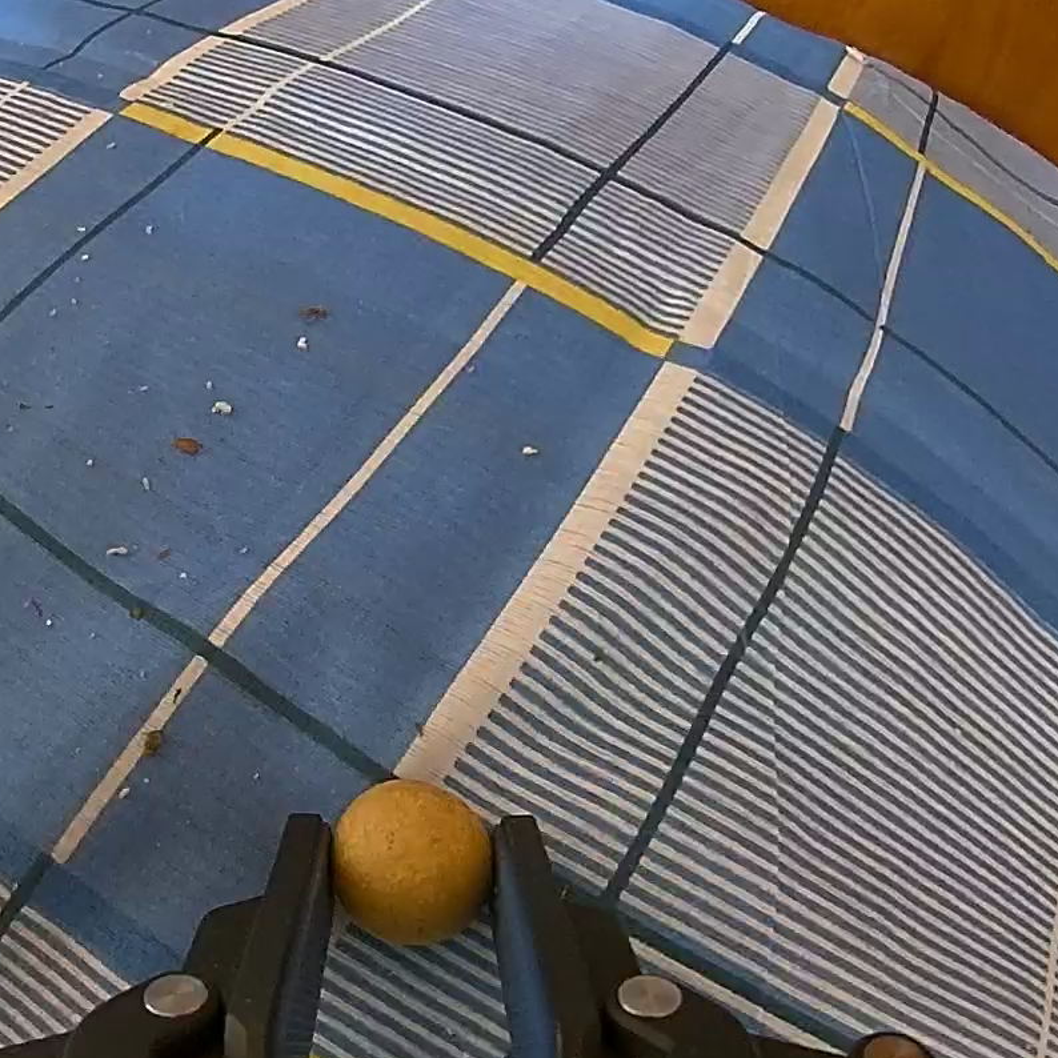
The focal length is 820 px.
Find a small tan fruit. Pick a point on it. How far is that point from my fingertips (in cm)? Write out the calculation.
Where the fingertips would meet: at (415, 848), depth ≈ 12.9 cm
Small tan fruit: at (409, 862), depth ≈ 11.0 cm
Forward = object depth - fingertip depth = 11.0 - 12.9 = -1.9 cm
Right of the fingertips ≈ -0.1 cm
Down from the fingertips ≈ -0.3 cm
Distance = sqrt(forward^2 + right^2 + down^2) = sqrt((-1.9)^2 + (-0.1)^2 + (-0.3)^2) = 1.9 cm
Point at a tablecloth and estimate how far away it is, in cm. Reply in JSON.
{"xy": [558, 333], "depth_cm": 16.4}
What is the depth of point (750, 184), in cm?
18.8
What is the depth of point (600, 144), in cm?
19.0
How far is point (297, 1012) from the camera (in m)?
0.084
